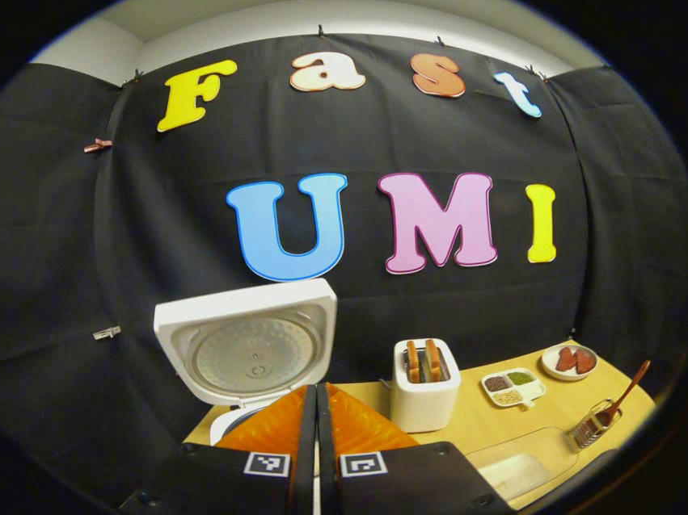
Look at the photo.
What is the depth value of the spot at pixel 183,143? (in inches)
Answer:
Approx. 25.0 inches.
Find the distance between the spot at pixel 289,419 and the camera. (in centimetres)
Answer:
Approx. 9.6 centimetres.
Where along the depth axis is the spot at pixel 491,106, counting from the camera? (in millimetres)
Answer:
Approx. 626 millimetres.
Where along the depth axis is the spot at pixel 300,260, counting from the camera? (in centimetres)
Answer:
Approx. 67.7 centimetres.
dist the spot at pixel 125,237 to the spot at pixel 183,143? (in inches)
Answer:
Approx. 15.9 inches.
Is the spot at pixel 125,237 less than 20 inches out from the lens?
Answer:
No.
